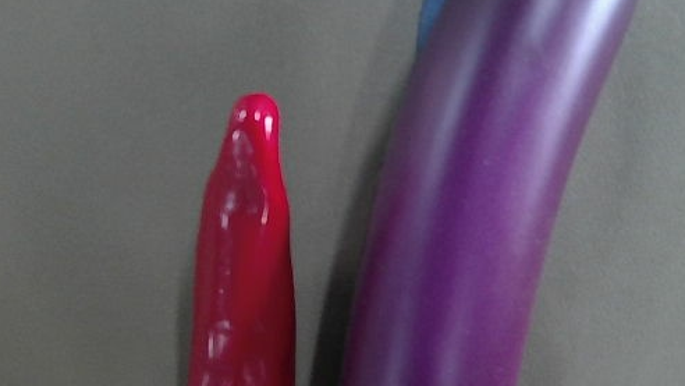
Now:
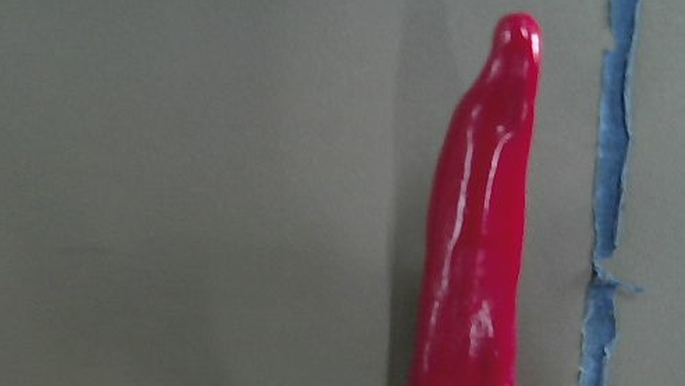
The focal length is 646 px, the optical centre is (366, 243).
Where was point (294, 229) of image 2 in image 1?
[83, 284]
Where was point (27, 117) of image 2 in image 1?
out of view
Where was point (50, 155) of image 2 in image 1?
out of view
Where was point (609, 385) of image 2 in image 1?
out of view
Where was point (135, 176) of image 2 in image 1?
out of view
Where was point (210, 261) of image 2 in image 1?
out of view
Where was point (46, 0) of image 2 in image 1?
out of view
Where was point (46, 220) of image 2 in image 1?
out of view
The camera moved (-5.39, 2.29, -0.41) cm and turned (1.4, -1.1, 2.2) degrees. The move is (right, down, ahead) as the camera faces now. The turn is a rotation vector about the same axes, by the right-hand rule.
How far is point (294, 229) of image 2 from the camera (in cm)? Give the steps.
In image 1: (83, 284)
Lens distortion: small
Without the rotation = (83, 284) rotated by (-1.4, 1.1, -2.2) degrees = (99, 310)
Shift in x = 99 - 294 = -195 px
Pixels from centre = 99 - 366 = -267 px
Depth = (focal length * move right - pixels from centre * move ahead) / shift = (646 * (-5.39) - (-267) * (-0.41)) / (-195) = (-3481.94 - 109.47) / (-195) = -3591.41 / (-195) = 18.4 cm
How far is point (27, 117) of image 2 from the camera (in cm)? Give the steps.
In image 1: out of view, so can't triangulate
Depth by eye ≈ 19.0 cm
